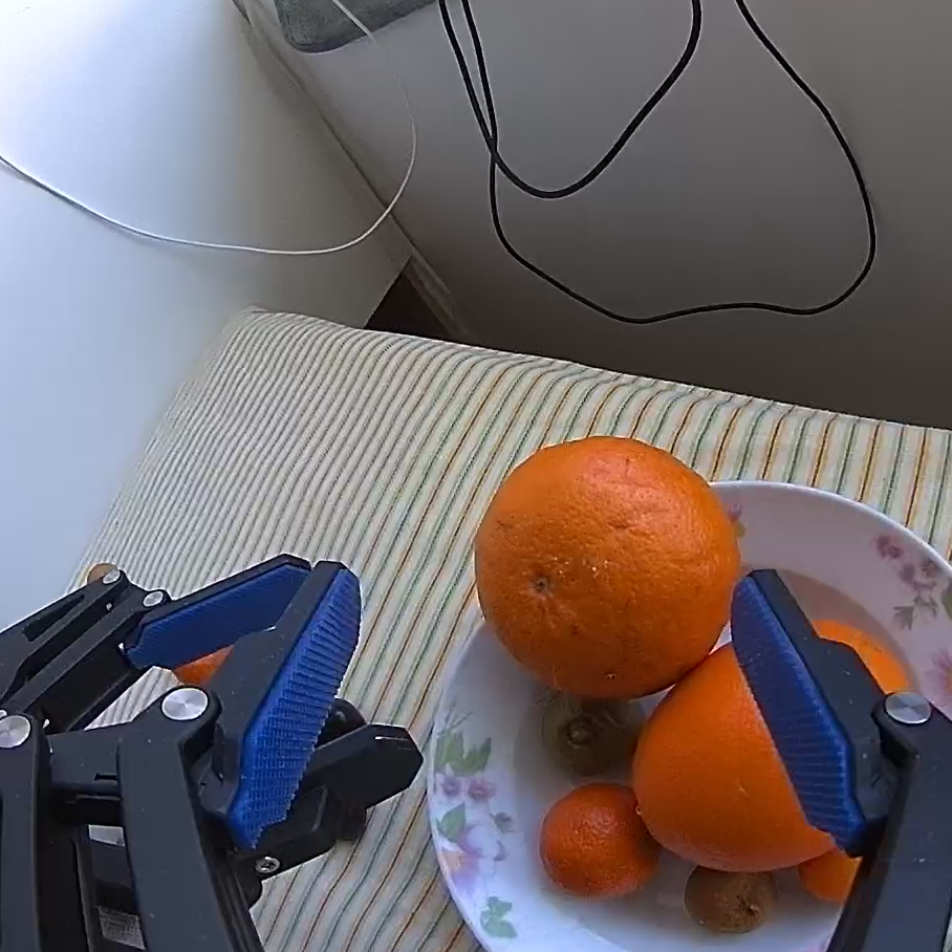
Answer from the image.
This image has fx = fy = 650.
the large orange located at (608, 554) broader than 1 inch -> yes
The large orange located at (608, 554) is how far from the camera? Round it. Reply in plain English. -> The large orange located at (608, 554) sits 5 inches from the camera.
